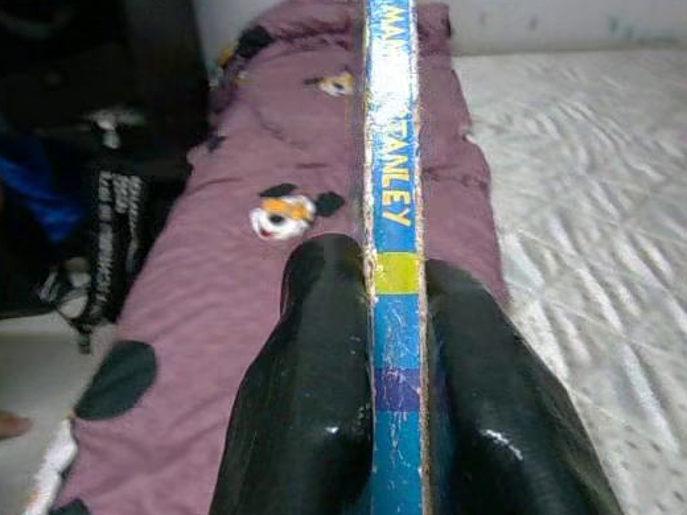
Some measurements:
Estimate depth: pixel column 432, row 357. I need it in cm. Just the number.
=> 6.9
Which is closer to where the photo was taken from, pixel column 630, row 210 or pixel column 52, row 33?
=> pixel column 630, row 210
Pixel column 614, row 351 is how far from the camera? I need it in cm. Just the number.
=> 51.9
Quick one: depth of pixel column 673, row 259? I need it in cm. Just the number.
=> 62.2
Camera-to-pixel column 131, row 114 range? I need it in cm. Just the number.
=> 101.0
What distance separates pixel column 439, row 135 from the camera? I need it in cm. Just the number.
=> 85.1
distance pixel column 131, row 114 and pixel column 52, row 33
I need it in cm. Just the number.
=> 18.3
